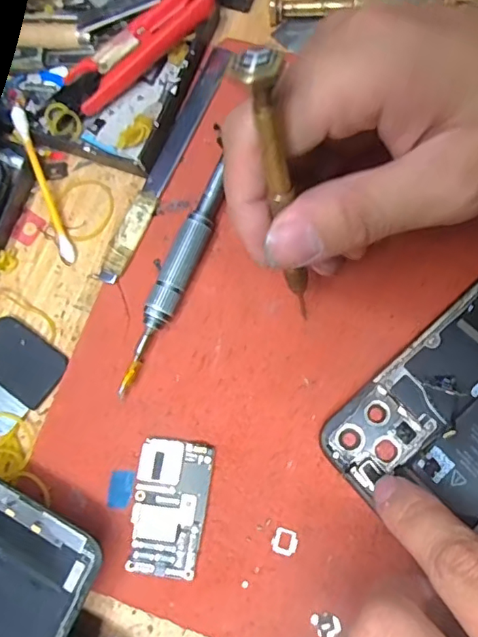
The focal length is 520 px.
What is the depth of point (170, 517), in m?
0.204
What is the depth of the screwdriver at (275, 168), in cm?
17.8
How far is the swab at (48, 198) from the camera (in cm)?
23.6
